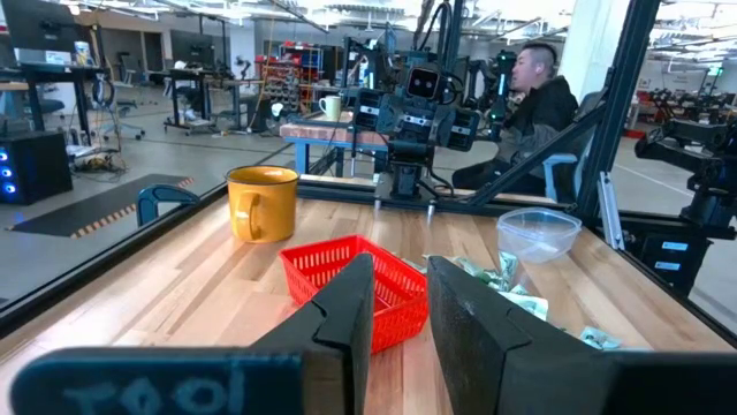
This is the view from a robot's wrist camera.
the small square red plastic bin @ (x=316, y=261) side relative to gripper (left/right) = left
approach-axis distance from fingertips to the small square red plastic bin @ (x=316, y=261) (millimetres) = 301
